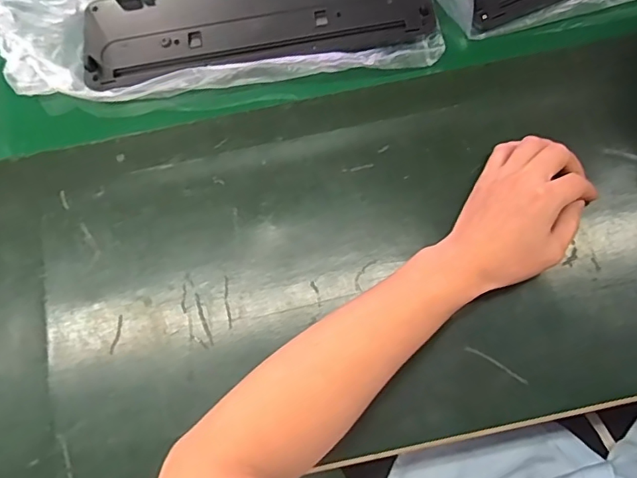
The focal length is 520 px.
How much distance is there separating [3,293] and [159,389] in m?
0.181

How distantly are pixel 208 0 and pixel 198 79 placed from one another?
10.4 centimetres

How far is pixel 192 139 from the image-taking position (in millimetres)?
536

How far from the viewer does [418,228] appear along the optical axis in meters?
0.484

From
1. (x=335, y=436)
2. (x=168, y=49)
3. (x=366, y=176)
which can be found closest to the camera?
(x=335, y=436)

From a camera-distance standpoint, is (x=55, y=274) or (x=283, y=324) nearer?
(x=283, y=324)

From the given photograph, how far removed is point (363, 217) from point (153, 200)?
0.205 meters

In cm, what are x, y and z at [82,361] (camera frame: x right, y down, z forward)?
(-20.5, 10.7, 51.1)

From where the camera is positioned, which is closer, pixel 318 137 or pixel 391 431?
pixel 391 431

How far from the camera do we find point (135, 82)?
559 mm

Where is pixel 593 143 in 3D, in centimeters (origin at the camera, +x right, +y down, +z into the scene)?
(26.9, -9.4, 47.2)

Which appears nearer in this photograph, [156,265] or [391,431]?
[391,431]

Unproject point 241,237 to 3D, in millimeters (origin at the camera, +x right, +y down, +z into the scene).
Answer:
(-69, -3, 510)

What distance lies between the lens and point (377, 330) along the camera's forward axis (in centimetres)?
41.0

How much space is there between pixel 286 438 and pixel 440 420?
136 mm

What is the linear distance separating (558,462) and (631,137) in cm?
33.9

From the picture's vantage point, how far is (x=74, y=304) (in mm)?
526

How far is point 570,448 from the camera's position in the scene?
0.523m

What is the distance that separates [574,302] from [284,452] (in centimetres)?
27.6

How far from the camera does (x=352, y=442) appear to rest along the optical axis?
44.9 cm

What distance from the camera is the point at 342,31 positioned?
20.66 inches

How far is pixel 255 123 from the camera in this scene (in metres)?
0.526

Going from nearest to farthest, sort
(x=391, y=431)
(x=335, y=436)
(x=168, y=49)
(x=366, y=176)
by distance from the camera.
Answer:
(x=335, y=436) → (x=391, y=431) → (x=366, y=176) → (x=168, y=49)
